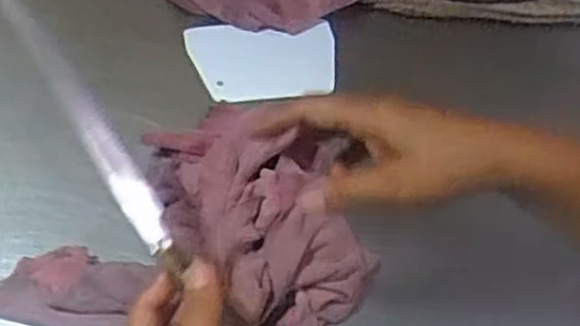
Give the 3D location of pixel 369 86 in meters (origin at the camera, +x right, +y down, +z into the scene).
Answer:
(0.086, -0.085, 0.818)

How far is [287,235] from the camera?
55.2 cm

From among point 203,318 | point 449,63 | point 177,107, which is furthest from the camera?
point 449,63

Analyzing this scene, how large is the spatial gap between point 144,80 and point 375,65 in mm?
251

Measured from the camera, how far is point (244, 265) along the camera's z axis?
1.777 ft

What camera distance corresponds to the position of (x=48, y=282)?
1.799 ft

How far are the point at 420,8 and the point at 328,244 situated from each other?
1.044 ft

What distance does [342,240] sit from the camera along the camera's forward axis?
560 mm

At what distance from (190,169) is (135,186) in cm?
15.0

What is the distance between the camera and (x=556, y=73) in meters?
0.822

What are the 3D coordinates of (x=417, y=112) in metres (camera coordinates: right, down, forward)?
(0.073, -0.029, 0.432)

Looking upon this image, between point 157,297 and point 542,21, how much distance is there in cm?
53.7

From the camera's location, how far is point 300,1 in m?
0.743

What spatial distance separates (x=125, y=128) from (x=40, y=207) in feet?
0.339

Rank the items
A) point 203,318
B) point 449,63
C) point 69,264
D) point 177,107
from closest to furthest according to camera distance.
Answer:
point 203,318, point 69,264, point 177,107, point 449,63

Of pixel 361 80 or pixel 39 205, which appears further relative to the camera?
pixel 361 80

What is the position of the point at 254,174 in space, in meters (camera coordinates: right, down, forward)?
(-0.029, 0.009, 0.566)

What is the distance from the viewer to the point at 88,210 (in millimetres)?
598

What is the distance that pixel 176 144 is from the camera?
59.5cm

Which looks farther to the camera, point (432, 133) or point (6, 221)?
point (6, 221)

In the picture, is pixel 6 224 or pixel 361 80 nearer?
pixel 6 224

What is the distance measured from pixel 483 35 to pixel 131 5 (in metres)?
0.368

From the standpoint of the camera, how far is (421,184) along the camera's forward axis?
422mm
